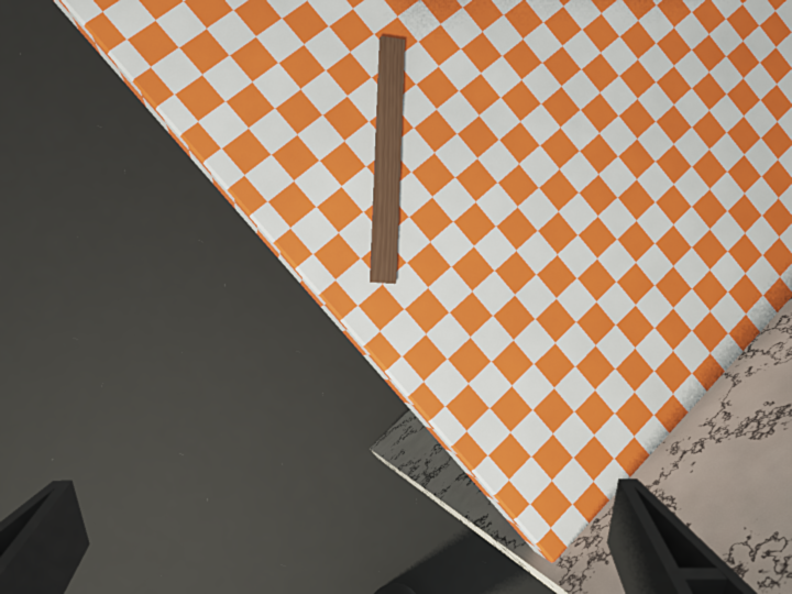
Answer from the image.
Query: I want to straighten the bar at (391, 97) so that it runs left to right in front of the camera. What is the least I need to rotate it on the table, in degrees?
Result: 88
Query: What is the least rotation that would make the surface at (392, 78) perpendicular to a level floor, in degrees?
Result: 90
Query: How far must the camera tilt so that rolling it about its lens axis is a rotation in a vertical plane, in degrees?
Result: 76
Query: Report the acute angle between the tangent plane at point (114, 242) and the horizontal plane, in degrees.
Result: 0
